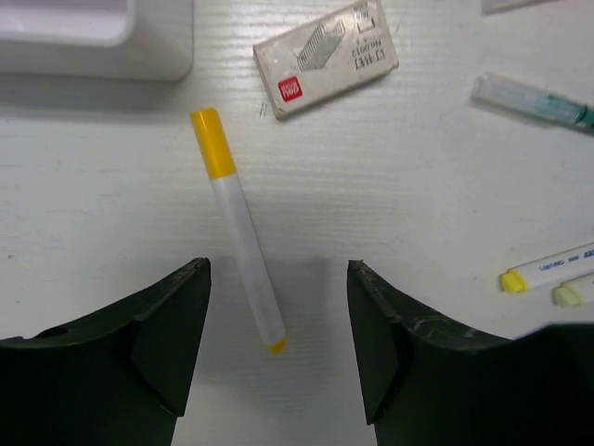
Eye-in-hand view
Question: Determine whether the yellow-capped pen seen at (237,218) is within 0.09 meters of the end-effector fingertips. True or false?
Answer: true

